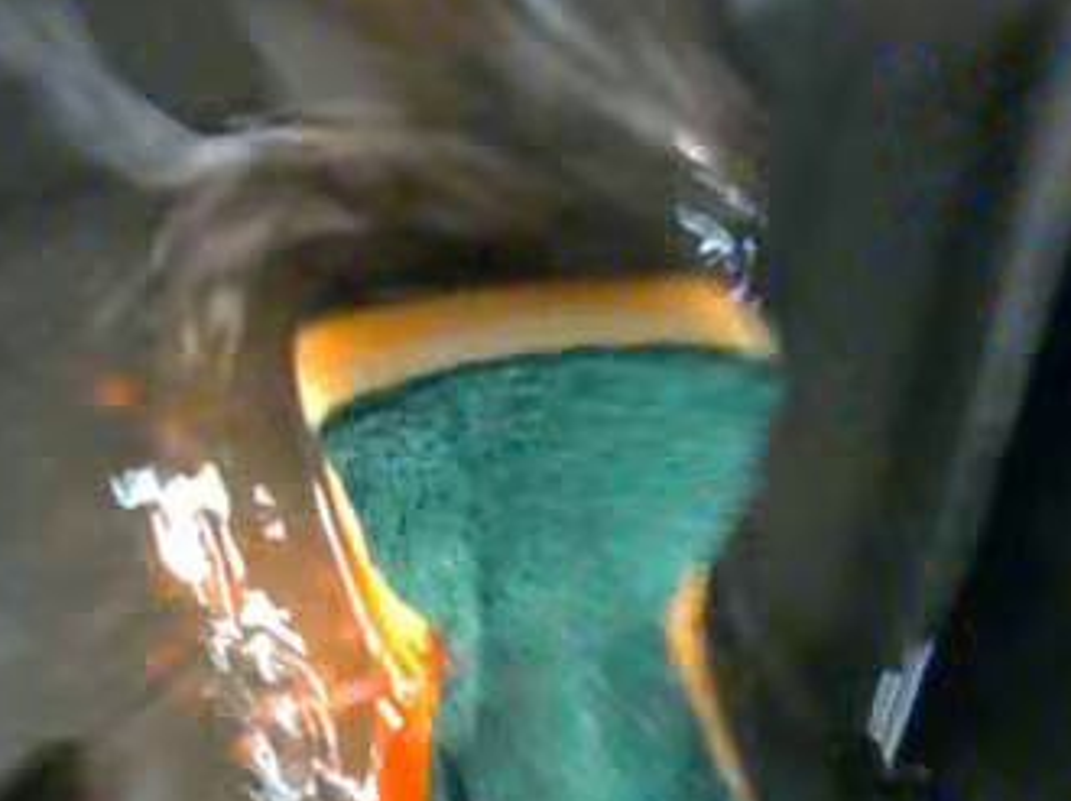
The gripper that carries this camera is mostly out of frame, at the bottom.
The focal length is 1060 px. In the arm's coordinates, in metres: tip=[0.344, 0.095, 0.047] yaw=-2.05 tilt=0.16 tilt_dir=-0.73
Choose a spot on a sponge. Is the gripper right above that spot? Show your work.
Sponge: pixel (553, 643)
Going straight down, the gripper lands at: (446, 649)
Error right in the image ≈ 0.012 m
Error up in the image ≈ 0.001 m
Image right, in the arm's axes = (cos(yaw), sin(yaw)) = (cos(-2.05), sin(-2.05)) = (-0.461, -0.887)
Image up, in the arm's axes = (-sin(yaw), cos(yaw)) = (0.887, -0.461)
Move = error right × image right + error up × image up = 0.012 × (-0.461, -0.887) + 0.001 × (0.887, -0.461) = (-0.005, -0.011) m
Goal = tip + move = (0.344, 0.095) + (-0.005, -0.011) = (0.339, 0.084) m
Length of the move = √((-0.005)² + (-0.011)²) = 0.012 m
Lined up (within 0.02 m)? 0.012 < 0.02, so yes
